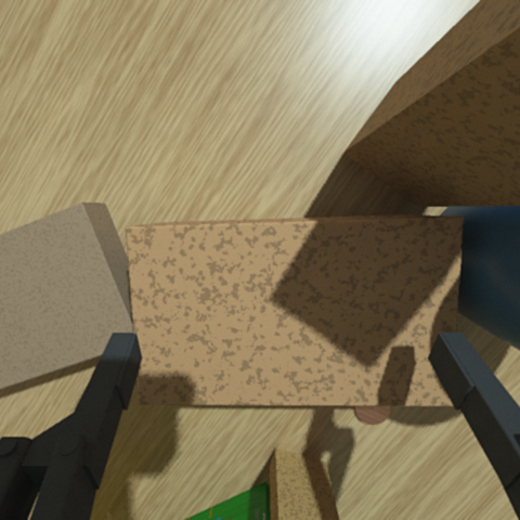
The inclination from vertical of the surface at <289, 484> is 0°.
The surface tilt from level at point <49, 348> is 0°.
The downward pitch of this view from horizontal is 82°.
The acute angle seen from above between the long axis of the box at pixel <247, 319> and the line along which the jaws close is 2°.
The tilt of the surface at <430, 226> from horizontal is 0°.
